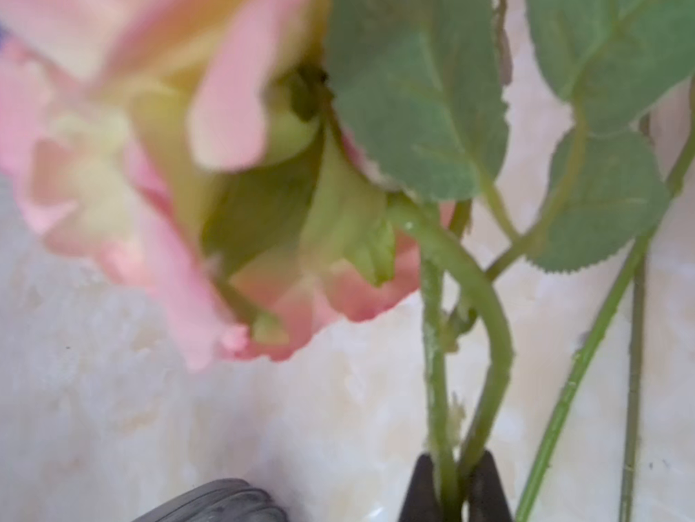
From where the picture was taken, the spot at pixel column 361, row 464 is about 24.6 centimeters away.
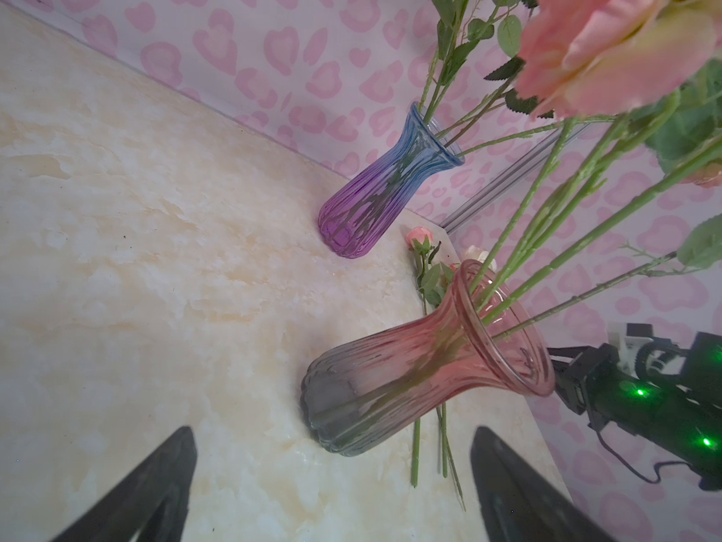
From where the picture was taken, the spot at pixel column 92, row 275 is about 24.4 centimeters away.
